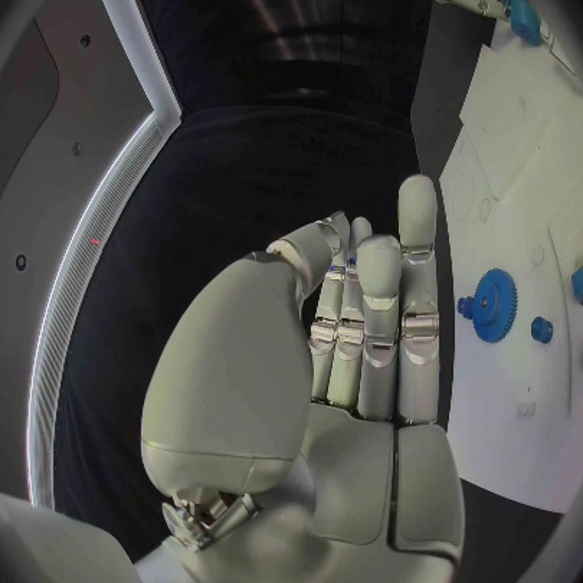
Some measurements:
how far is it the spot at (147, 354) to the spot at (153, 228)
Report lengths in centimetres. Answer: 53
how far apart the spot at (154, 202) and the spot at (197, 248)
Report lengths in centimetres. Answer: 51
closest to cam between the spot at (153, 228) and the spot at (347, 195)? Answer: spot at (347, 195)
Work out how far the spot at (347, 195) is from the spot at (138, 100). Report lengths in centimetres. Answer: 155
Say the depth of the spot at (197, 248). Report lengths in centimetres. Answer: 77
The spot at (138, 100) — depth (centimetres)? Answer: 90
